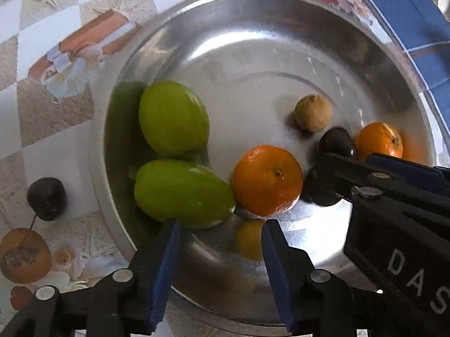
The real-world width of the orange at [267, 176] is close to 3.9 centimetres.
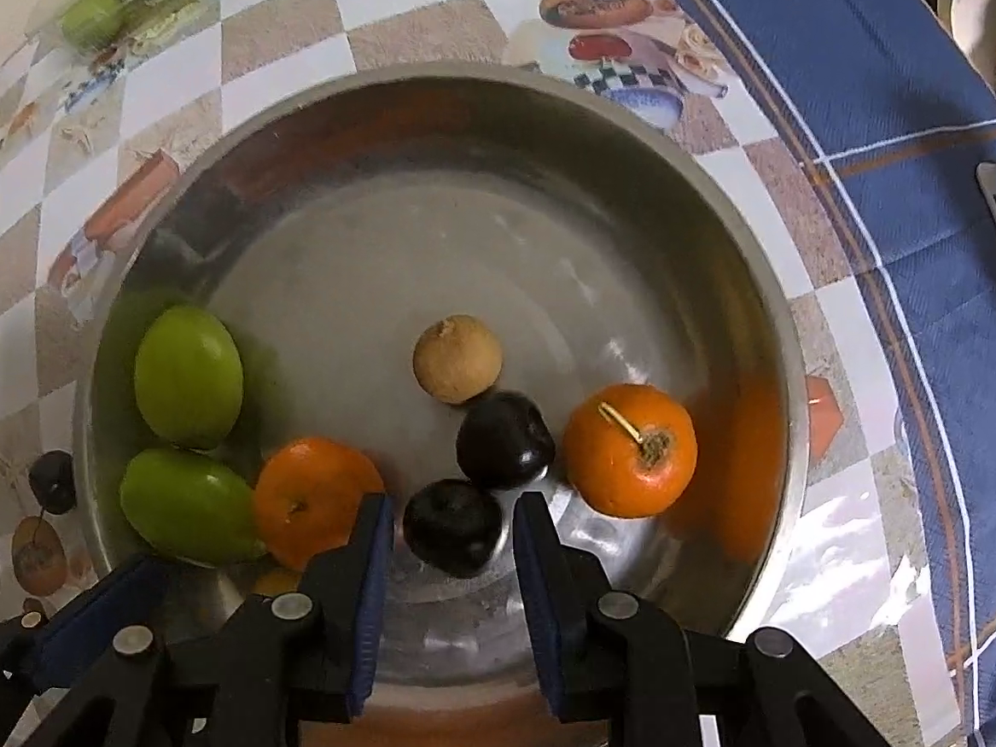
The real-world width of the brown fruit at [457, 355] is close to 2.6 centimetres.
